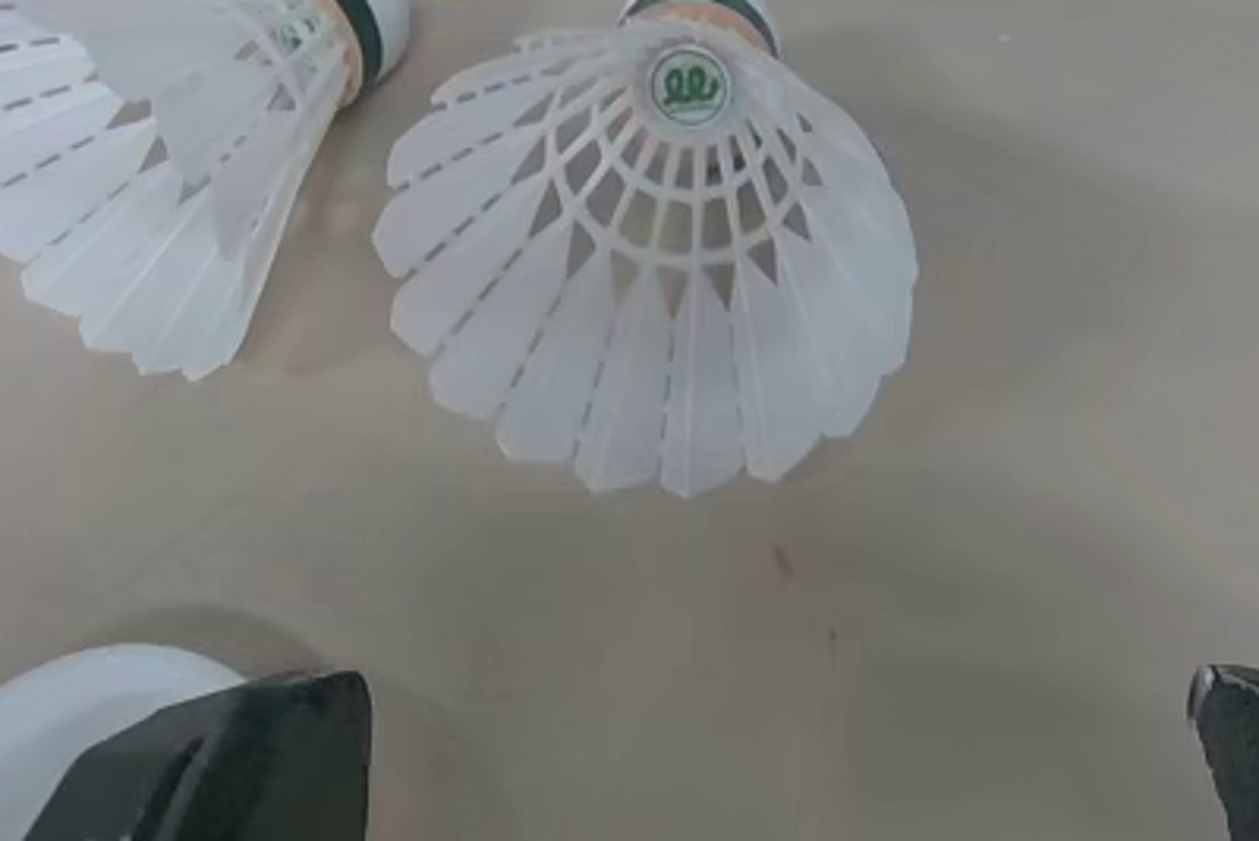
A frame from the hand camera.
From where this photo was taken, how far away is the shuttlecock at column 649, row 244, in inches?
That's 7.1 in.
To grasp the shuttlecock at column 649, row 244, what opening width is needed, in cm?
7.3 cm
